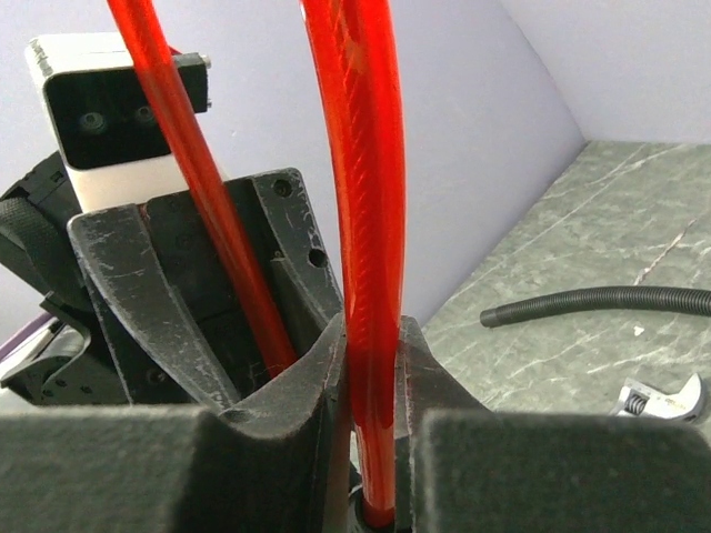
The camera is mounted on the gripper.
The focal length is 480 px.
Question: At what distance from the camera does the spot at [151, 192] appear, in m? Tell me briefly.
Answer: Looking through the camera, the spot at [151, 192] is about 0.201 m away.

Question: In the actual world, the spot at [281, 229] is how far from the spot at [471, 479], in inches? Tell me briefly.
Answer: The real-world distance between the spot at [281, 229] and the spot at [471, 479] is approximately 6.6 in.

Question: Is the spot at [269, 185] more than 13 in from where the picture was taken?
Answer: No

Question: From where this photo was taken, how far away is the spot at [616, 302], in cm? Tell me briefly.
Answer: The spot at [616, 302] is at a depth of 51.8 cm.

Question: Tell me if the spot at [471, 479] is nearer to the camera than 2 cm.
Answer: No

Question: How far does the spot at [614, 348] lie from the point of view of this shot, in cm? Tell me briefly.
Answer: Along the camera's viewing axis, the spot at [614, 348] is 49.6 cm out.

